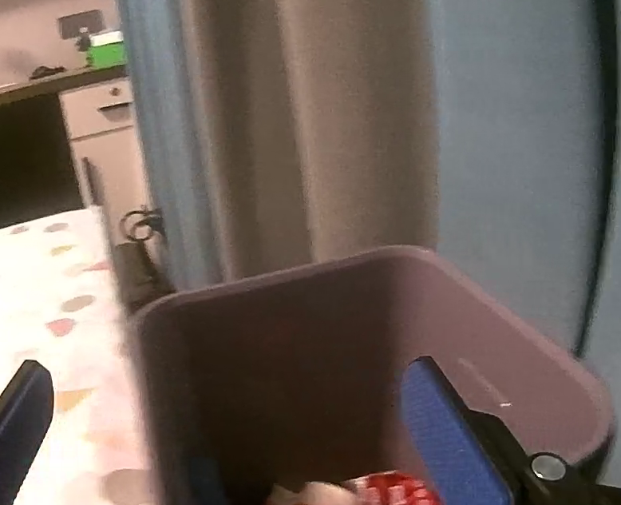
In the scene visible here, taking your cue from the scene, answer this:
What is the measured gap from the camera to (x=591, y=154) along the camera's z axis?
0.672ft

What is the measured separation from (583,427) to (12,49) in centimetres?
196.6

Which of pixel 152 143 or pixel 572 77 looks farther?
pixel 152 143

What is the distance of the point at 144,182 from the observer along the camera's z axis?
1363 millimetres

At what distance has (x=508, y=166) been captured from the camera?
259mm

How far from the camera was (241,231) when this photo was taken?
48.0cm

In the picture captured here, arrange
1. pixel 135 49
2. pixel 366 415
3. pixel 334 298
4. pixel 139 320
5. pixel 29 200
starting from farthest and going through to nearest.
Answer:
pixel 29 200, pixel 135 49, pixel 366 415, pixel 334 298, pixel 139 320

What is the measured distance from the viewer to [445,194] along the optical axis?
33.1 centimetres

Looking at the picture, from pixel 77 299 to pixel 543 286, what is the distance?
0.37 m

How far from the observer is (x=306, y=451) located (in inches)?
15.74

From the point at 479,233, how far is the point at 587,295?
0.296 feet

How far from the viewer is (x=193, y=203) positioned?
593 millimetres

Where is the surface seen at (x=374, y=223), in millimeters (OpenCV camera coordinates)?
(50, -22, 381)

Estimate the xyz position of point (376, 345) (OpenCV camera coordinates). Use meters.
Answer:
(0.054, 0.074, 0.390)

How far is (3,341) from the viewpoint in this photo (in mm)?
346

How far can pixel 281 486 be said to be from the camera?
396mm

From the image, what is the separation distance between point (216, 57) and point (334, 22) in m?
0.13

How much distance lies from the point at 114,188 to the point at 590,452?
1.37 metres

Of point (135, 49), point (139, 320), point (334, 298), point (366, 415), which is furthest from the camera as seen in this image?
point (135, 49)

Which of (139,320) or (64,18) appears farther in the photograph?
(64,18)

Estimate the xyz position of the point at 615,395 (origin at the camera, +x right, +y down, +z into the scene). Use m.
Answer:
(0.155, 0.070, 0.205)

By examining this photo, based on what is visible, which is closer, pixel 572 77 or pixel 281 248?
pixel 572 77

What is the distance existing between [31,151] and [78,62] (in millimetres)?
534
